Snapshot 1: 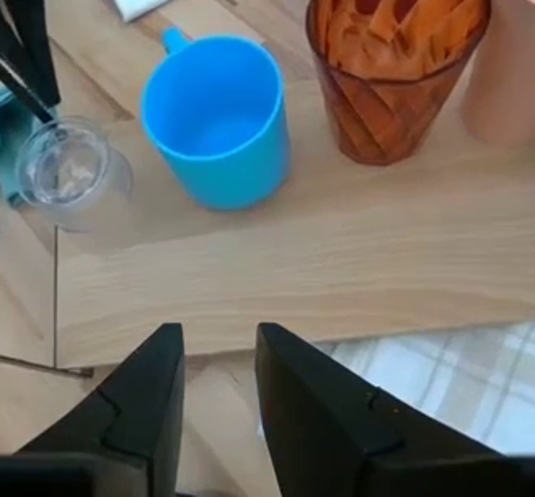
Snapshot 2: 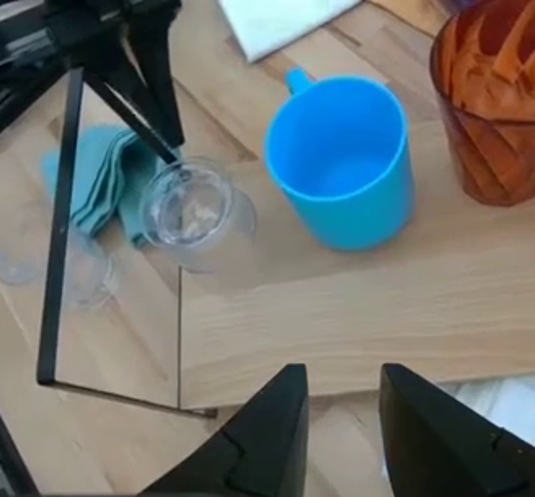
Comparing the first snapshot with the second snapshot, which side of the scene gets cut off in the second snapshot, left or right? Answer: right
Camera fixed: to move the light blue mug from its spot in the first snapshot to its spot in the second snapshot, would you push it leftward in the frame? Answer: no
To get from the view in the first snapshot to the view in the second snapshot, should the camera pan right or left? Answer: left
